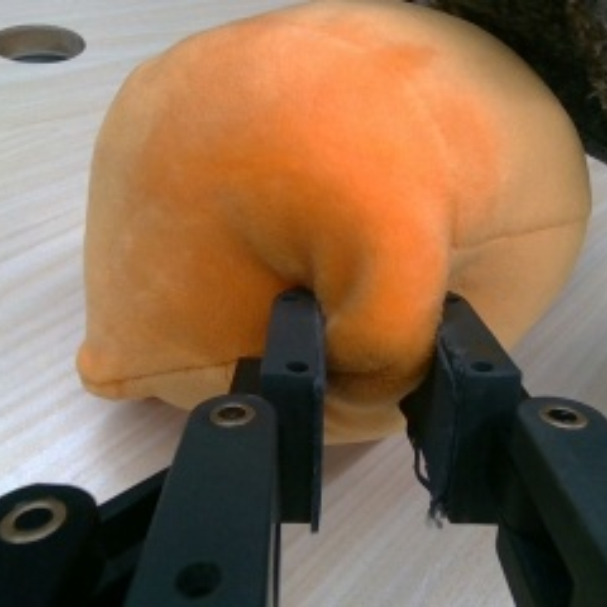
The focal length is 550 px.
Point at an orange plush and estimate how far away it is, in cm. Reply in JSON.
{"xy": [340, 190], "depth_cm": 8.4}
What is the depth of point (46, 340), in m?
0.178
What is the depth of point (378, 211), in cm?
8.3
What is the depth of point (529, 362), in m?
0.209
